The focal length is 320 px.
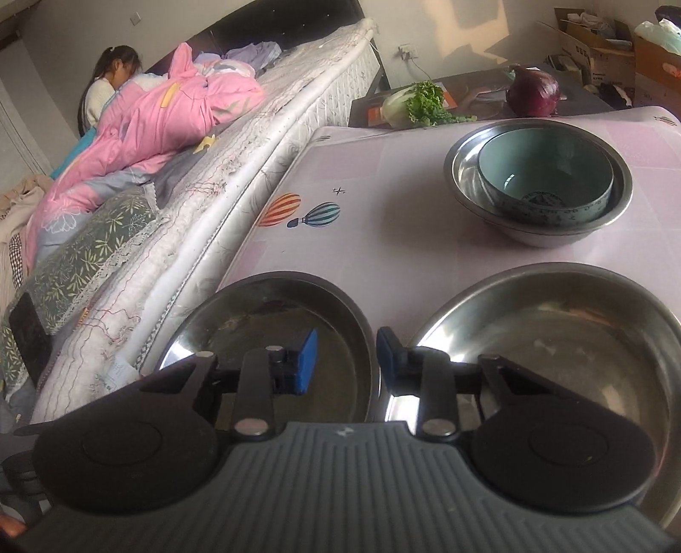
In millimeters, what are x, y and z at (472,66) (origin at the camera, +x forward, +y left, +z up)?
(1411, -702, 1066)

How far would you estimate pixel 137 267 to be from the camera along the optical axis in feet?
1.07

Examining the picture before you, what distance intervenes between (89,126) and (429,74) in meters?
1.79

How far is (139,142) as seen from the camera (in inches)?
24.54

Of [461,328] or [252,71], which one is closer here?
[461,328]

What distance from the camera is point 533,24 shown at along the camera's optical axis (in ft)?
3.61

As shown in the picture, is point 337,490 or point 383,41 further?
point 383,41

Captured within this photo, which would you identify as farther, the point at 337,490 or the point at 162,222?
the point at 162,222

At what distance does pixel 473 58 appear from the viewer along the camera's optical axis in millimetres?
1381

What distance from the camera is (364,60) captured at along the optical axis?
1.22 metres

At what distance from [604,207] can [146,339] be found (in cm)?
48.4

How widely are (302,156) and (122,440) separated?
511 millimetres

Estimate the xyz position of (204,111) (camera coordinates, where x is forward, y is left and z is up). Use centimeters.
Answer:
(64.5, 33.1, 35.2)

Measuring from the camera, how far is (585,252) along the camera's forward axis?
203mm

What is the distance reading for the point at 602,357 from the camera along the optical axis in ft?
0.47

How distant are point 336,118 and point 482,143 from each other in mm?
735

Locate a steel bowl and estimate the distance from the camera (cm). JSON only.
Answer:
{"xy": [463, 179], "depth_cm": 24.7}

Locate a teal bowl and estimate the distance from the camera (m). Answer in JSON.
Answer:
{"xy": [545, 187], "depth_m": 0.240}

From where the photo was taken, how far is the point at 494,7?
1.12m
